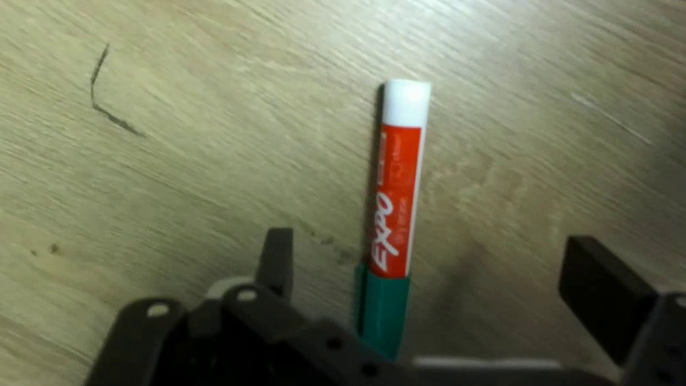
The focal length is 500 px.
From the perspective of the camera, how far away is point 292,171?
223mm

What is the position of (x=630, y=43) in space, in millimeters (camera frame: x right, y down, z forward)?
(114, -59, 207)

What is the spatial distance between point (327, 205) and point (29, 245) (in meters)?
0.14

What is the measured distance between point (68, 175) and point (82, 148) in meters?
0.01

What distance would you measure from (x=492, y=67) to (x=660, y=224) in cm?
10.2

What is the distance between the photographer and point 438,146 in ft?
0.72

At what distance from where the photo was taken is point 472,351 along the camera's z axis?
0.798ft

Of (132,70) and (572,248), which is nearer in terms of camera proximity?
(572,248)

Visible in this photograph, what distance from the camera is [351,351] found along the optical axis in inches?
3.54

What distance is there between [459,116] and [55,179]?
0.596ft

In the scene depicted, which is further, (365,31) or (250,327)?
(365,31)

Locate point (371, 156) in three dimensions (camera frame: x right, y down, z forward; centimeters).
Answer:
(1.2, -1.6, 22.0)

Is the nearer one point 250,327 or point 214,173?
point 250,327

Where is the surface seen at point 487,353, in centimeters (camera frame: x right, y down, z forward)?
(6.9, 7.7, 24.3)

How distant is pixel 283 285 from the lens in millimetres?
129

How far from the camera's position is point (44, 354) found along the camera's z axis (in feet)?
0.81

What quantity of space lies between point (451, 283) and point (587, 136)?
8.6cm

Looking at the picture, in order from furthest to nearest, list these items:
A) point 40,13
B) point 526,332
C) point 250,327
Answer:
1. point 526,332
2. point 40,13
3. point 250,327

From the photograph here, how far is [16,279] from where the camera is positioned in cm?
23.7

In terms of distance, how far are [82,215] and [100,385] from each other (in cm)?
16.6

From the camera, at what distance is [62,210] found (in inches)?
9.00

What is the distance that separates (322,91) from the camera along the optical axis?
8.41 inches

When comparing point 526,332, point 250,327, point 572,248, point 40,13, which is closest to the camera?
point 250,327
